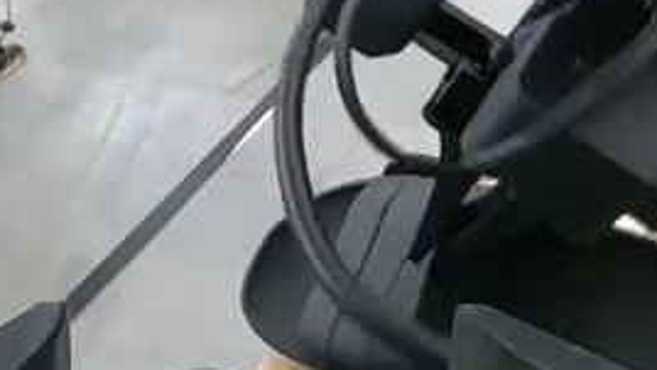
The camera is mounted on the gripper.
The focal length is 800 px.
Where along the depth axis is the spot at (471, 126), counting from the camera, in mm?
roughly 294 mm
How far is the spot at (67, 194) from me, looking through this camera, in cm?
roughly 226.3 cm
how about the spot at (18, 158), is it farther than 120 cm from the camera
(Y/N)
Y
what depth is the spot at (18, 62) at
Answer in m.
roughly 2.969 m
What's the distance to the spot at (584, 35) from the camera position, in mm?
roughly 262 mm
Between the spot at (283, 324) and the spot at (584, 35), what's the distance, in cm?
roughly 20.5 cm
